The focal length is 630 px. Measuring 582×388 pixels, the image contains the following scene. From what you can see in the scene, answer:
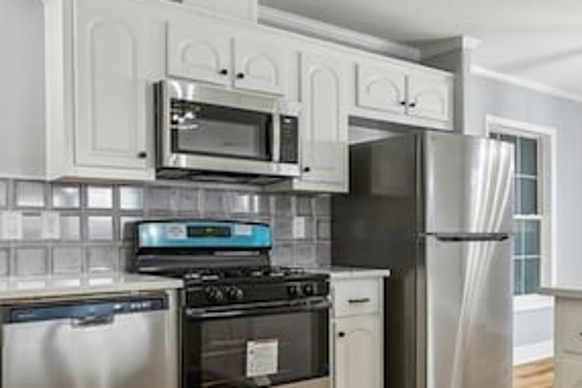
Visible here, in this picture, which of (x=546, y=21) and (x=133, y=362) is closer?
(x=133, y=362)

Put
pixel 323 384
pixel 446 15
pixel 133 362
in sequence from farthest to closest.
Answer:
pixel 446 15 > pixel 323 384 > pixel 133 362

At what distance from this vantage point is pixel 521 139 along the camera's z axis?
5498 mm

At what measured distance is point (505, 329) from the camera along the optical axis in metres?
3.70

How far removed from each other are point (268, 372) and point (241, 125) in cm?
123

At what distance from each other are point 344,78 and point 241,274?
1.38 meters

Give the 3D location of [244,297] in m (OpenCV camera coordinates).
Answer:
(-0.21, 0.48, 2.90)

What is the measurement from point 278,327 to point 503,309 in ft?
5.01

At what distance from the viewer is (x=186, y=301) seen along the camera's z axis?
278cm

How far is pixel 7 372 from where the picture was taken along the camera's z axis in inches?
94.2

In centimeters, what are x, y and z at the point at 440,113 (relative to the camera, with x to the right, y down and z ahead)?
(102, -54, 422)

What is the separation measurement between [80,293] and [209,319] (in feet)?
1.84

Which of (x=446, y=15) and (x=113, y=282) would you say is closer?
(x=113, y=282)

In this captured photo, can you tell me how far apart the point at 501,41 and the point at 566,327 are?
2.73 meters

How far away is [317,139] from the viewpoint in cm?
363

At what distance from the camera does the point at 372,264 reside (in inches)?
146

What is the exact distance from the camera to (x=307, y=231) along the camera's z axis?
3942 mm

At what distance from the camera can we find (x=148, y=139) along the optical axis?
309 centimetres

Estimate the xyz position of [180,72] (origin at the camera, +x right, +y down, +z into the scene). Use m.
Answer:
(-0.51, -0.58, 3.18)

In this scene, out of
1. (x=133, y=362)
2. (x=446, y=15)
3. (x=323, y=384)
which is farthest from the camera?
(x=446, y=15)

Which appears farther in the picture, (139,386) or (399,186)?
(399,186)

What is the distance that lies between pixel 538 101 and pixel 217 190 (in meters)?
3.32

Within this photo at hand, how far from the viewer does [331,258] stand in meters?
4.03
